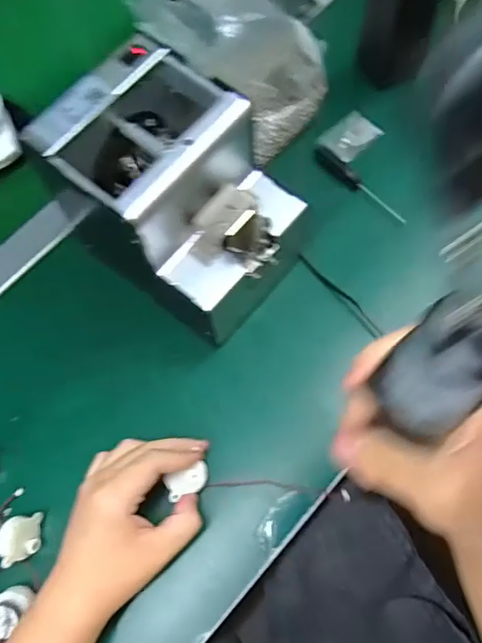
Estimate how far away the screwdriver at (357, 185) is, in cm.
49.8
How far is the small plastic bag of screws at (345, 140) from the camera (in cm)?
51.8
